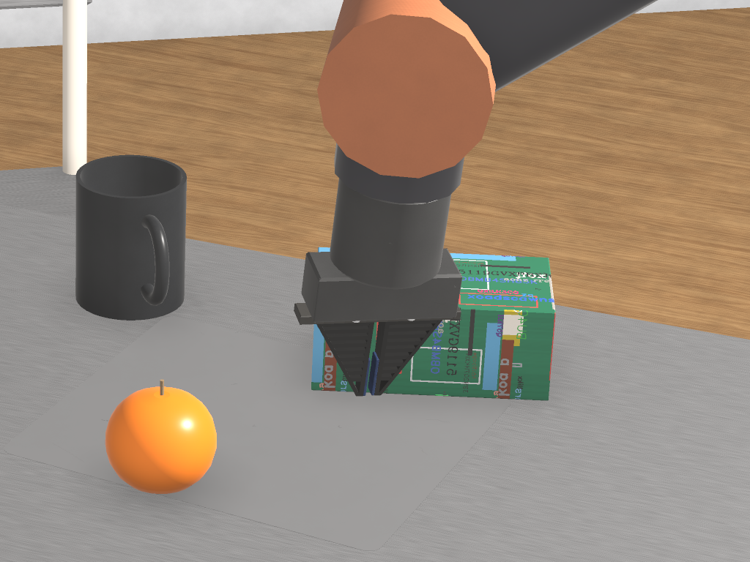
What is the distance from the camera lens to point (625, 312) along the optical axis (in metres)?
4.028

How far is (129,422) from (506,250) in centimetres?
252.2

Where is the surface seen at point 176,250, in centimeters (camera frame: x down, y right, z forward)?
(-2.2, -14.1, 196.2)

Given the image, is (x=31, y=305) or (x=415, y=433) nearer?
(x=415, y=433)

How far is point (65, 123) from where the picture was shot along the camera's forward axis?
10.510 feet

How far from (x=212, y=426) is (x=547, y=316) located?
259 millimetres

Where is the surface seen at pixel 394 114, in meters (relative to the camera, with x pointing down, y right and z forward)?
(-0.092, 0.011, 1.524)

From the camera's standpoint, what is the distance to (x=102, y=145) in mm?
4506

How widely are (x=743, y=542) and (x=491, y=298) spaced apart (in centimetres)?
25.8

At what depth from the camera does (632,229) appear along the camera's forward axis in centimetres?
430.2

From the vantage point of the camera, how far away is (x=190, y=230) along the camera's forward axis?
13.841 ft

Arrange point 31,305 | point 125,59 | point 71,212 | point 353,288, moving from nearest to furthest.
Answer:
1. point 353,288
2. point 31,305
3. point 71,212
4. point 125,59

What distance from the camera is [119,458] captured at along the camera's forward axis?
5.629ft

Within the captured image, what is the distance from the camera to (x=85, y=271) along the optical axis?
1.963 meters

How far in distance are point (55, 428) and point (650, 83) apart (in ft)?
10.430

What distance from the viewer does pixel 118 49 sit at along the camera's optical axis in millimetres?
4908

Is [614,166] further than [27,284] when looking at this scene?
Yes
